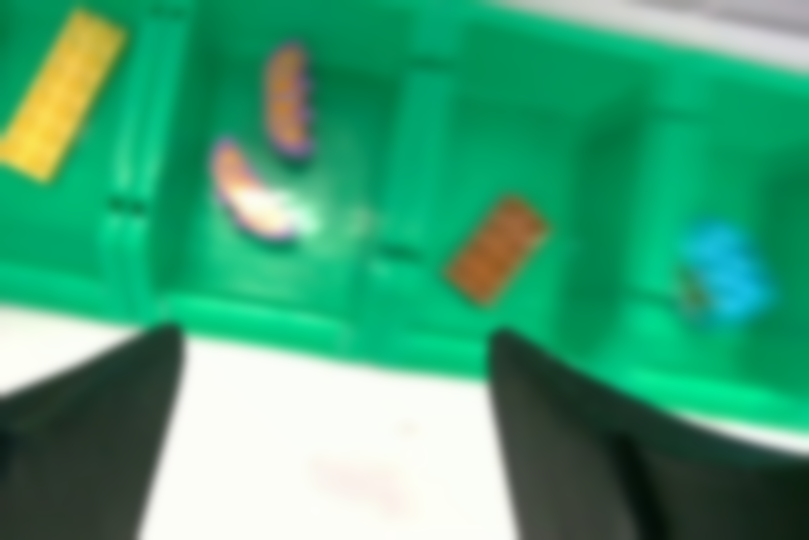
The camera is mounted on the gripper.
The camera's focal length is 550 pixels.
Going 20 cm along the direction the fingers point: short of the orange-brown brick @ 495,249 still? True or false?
False
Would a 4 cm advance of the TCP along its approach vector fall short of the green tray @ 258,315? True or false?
True
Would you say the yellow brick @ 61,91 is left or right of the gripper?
left
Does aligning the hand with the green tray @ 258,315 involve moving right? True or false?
False
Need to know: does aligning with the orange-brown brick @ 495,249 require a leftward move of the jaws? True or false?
False
